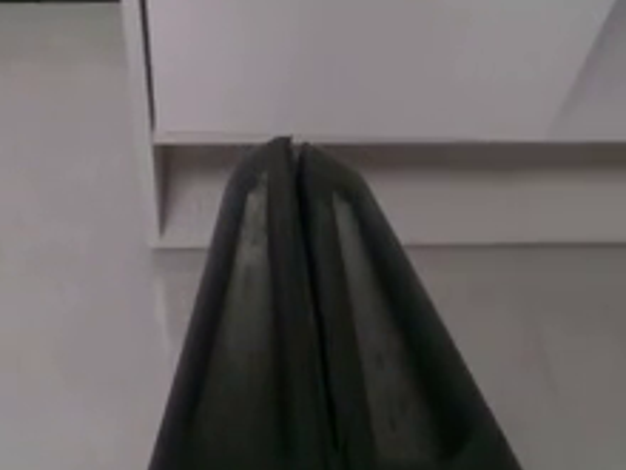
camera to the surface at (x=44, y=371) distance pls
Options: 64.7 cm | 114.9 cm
64.7 cm
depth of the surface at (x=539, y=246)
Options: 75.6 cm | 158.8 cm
75.6 cm
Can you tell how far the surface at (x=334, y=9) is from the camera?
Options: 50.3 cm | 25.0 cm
50.3 cm
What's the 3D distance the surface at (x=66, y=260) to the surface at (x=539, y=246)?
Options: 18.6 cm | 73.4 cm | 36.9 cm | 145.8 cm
36.9 cm
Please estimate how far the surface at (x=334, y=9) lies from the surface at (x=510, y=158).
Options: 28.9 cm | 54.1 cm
28.9 cm
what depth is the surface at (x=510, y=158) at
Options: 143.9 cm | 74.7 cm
74.7 cm
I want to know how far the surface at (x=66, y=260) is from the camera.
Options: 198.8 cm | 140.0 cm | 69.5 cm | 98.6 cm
69.5 cm
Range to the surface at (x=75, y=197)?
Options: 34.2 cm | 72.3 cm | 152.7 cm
72.3 cm
